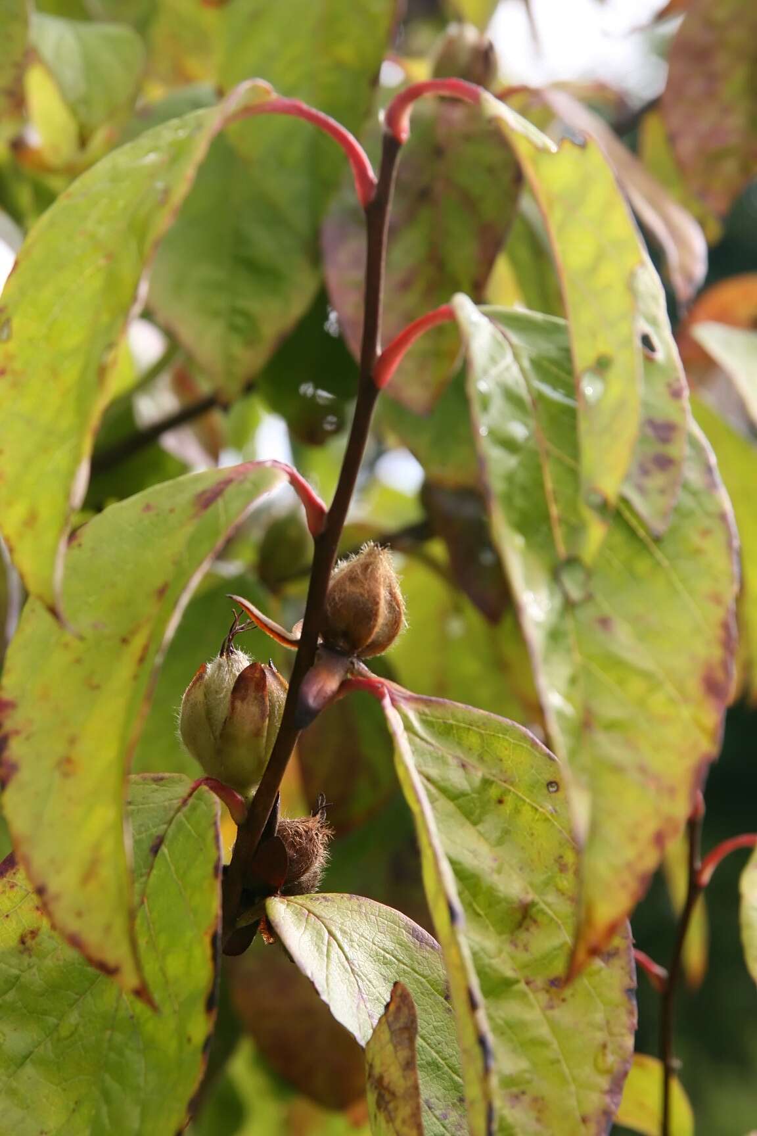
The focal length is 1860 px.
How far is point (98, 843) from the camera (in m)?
0.216
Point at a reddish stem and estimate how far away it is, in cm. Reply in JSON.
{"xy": [332, 132], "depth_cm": 27.4}
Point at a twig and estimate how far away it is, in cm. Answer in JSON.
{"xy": [326, 536], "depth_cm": 25.4}
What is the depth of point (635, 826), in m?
0.205
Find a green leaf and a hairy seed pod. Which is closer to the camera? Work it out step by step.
Green leaf: pixel (606, 616), depth ≈ 21.8 cm
Hairy seed pod: pixel (232, 718), depth ≈ 26.4 cm
Compare the depths: 21.8 < 26.4
Closer: green leaf
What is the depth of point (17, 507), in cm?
22.2
